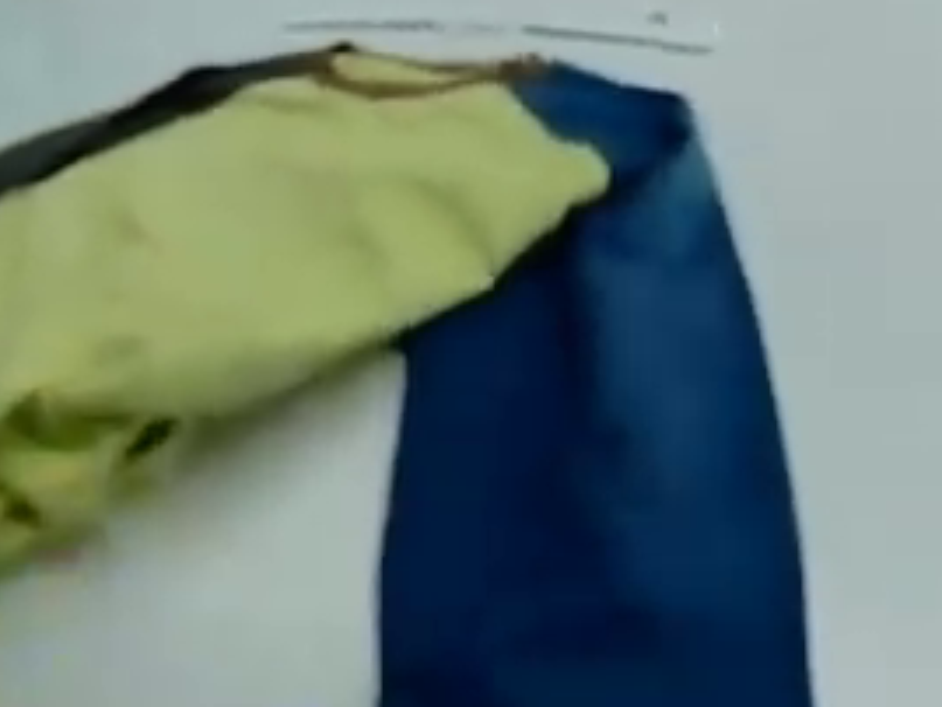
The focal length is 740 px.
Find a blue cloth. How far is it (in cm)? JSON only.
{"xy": [590, 593], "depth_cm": 16.3}
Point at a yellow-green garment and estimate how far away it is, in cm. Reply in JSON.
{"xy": [148, 295], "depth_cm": 23.4}
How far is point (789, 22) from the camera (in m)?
0.43
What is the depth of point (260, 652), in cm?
15.6
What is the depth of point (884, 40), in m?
0.41
